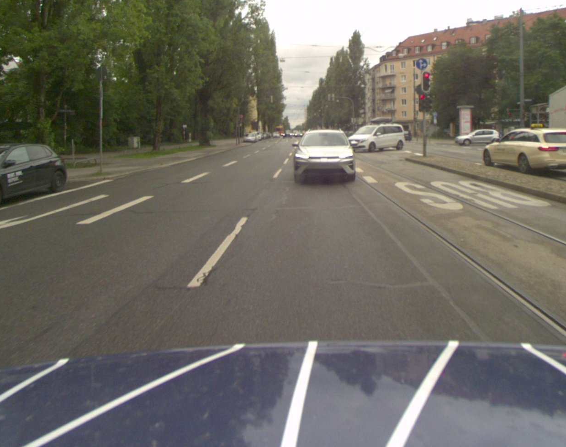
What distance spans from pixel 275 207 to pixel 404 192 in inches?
135

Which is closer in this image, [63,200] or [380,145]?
[63,200]

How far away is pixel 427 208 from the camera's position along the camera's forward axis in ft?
27.4

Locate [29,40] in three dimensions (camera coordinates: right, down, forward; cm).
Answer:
(-939, -678, 1509)

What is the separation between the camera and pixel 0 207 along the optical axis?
10572 mm

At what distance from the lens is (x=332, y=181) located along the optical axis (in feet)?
42.3

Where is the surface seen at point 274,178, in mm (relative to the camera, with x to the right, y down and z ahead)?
(-247, -1546, 13949)

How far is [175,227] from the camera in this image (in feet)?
25.5

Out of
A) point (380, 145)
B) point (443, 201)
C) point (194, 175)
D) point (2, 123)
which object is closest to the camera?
point (443, 201)

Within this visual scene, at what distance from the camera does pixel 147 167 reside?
20129mm

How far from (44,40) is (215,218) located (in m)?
13.0

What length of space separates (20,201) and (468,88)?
5112 cm

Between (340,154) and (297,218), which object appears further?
(340,154)

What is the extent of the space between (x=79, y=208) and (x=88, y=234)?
9.62 feet

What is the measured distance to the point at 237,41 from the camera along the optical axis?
1440 inches

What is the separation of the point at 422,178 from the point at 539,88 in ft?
142

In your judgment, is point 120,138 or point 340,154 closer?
point 340,154

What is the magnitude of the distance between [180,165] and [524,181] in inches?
639

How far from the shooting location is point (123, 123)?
38.4 metres

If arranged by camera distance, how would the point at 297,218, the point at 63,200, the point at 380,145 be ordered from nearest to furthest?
the point at 297,218 → the point at 63,200 → the point at 380,145

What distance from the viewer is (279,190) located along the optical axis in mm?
11551

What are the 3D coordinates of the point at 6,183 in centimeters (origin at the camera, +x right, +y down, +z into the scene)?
(-628, -100, 1005)

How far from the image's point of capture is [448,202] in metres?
8.96
